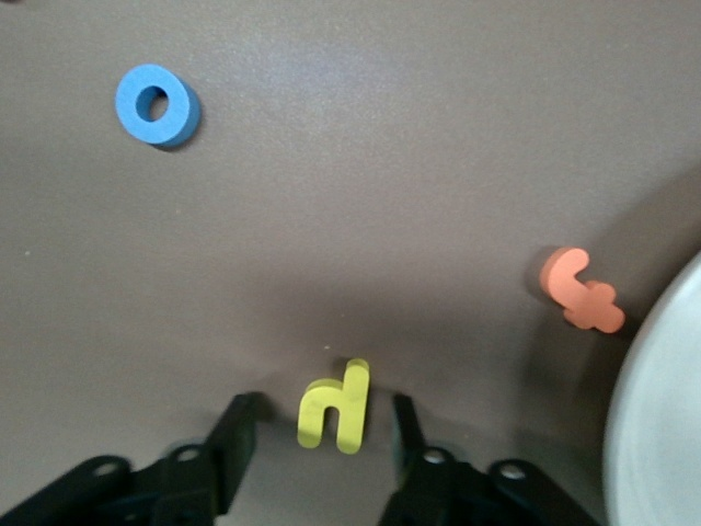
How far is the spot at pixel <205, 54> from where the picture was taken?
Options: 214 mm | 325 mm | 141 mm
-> 141 mm
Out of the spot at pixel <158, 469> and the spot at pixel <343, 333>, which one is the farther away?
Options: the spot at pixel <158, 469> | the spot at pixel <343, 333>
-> the spot at pixel <343, 333>
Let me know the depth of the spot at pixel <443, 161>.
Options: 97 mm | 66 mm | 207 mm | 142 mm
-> 142 mm
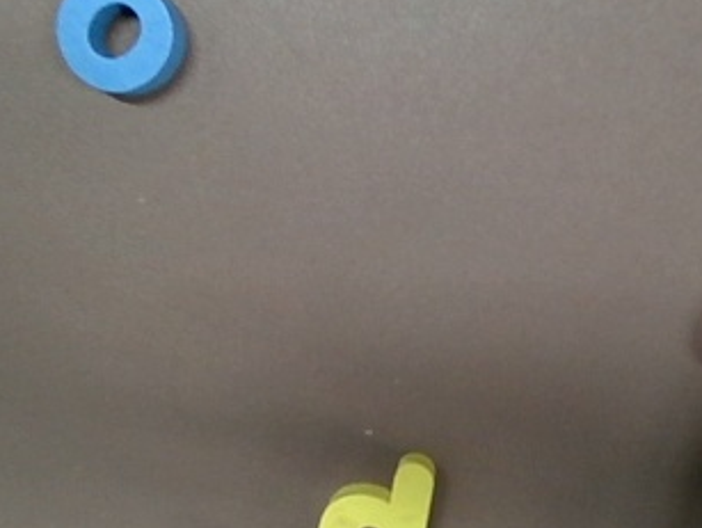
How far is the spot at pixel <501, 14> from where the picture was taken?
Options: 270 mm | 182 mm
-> 182 mm
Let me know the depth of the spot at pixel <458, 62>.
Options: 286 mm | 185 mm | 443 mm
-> 185 mm
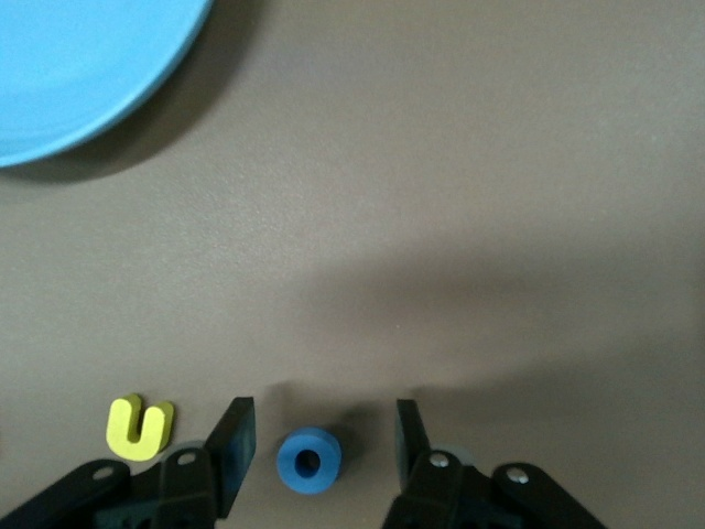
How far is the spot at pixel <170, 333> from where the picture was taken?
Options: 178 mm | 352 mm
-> 178 mm
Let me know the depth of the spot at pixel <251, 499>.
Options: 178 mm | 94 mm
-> 178 mm
